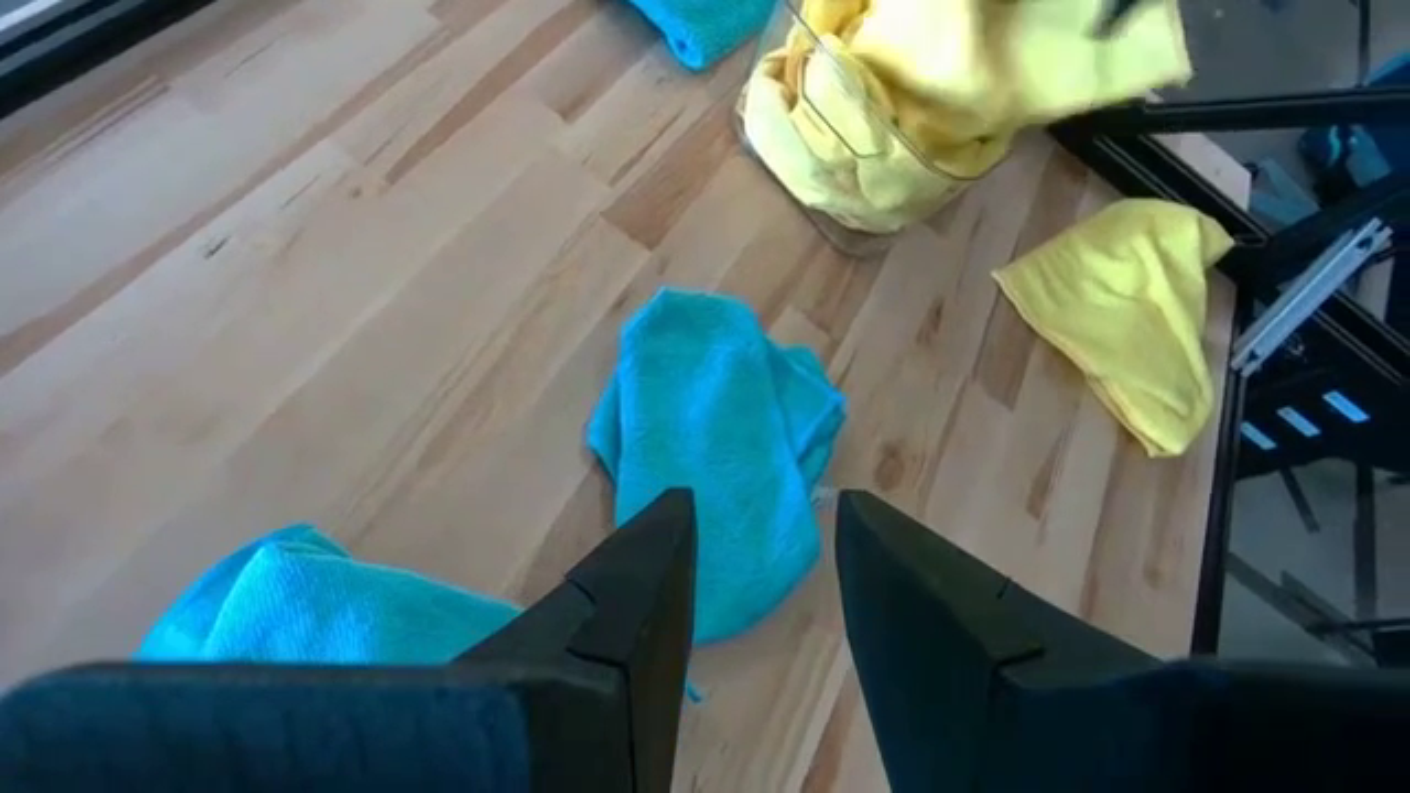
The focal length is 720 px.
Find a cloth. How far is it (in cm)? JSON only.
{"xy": [721, 408], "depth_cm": 38.7}
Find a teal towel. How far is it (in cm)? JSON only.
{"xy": [291, 604], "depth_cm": 25.2}
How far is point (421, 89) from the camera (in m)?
0.42
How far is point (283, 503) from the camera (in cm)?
31.7
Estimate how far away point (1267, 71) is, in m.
3.03
